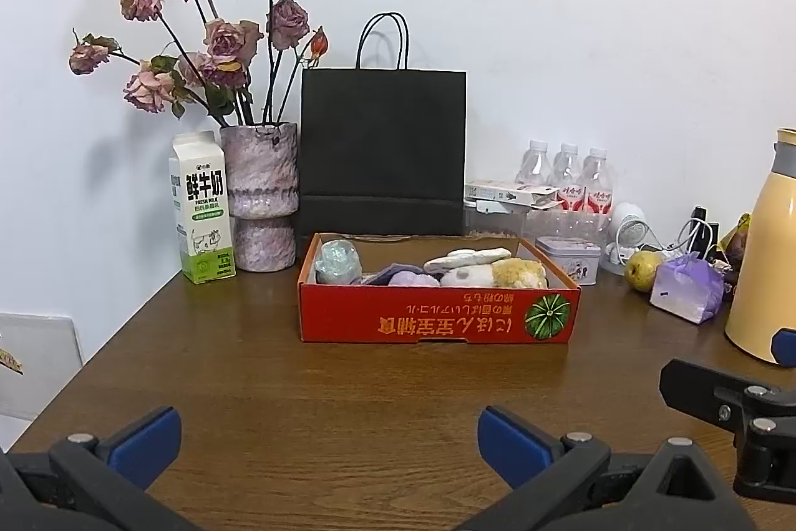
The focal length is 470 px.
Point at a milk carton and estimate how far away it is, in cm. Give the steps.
Position in the image: (202, 209)
Opposite edges: (176, 210), (228, 204)
Size in pixels = √((228 − 176)² + (210 − 204)²) = 52 px
Real size ≈ 8.1 cm
Depth = focal length × real size / size in pixels = 470 × 8.1 / 52 = 73.2 cm
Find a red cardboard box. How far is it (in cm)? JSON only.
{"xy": [436, 321], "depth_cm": 51.1}
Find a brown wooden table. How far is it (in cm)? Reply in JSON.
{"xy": [333, 397], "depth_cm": 43.2}
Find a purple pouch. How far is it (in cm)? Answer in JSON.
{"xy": [687, 290], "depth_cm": 54.8}
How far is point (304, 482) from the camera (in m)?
0.327
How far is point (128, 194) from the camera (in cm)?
85.8
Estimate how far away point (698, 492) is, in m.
0.066
